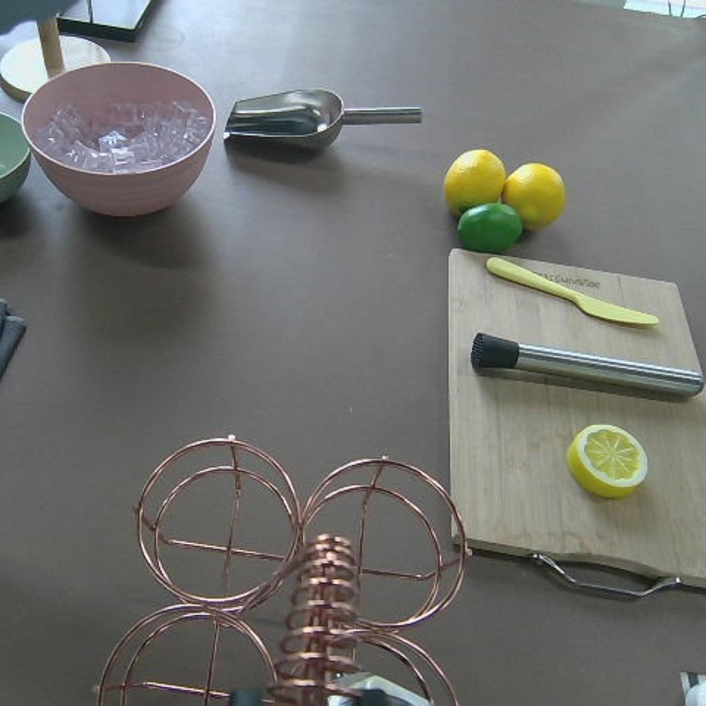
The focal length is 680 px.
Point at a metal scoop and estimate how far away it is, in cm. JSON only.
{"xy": [303, 118], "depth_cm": 82.1}
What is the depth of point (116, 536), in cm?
52.9
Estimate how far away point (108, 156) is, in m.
0.720
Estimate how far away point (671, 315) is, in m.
0.691
